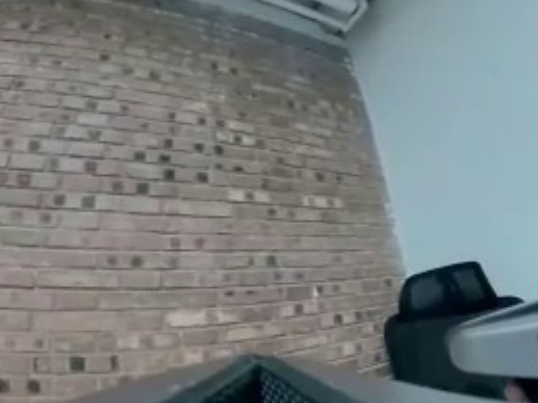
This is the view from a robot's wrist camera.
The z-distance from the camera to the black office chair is 1.078 metres.
